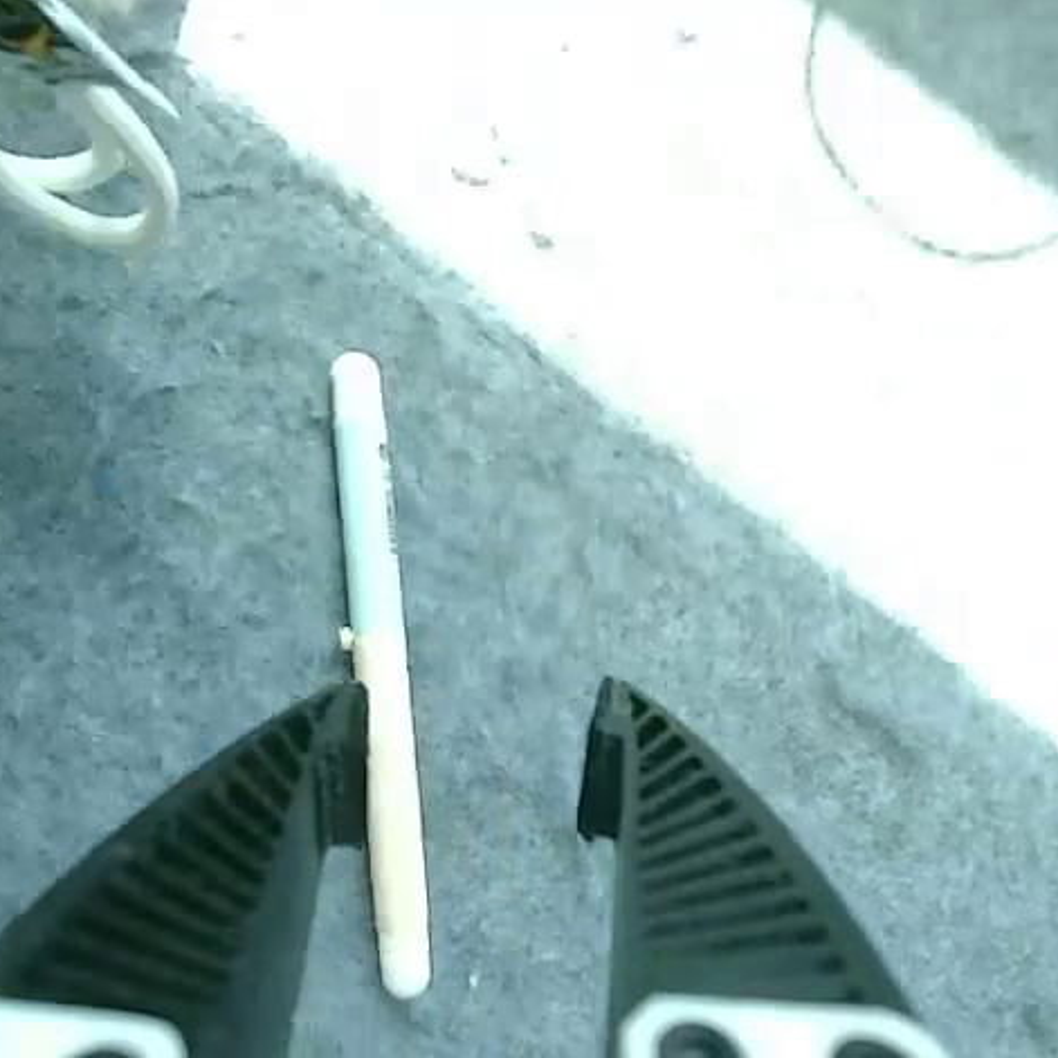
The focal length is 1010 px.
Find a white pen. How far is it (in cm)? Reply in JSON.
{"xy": [376, 657], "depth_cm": 22.8}
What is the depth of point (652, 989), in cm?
7.9
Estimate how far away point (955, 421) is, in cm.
25.4
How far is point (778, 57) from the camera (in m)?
0.25
